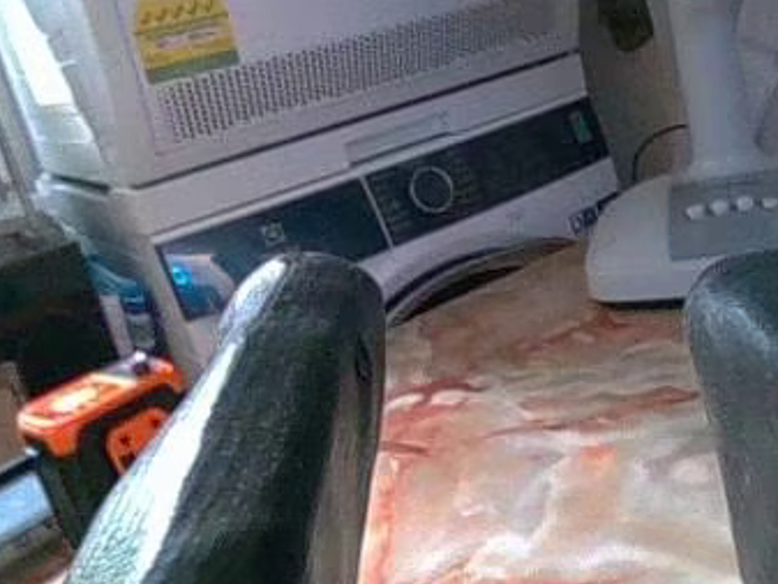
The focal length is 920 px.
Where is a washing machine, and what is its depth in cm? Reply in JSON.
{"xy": [455, 185], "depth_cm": 100.8}
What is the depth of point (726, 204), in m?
0.698
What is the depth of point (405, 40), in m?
0.951
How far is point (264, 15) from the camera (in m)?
0.858
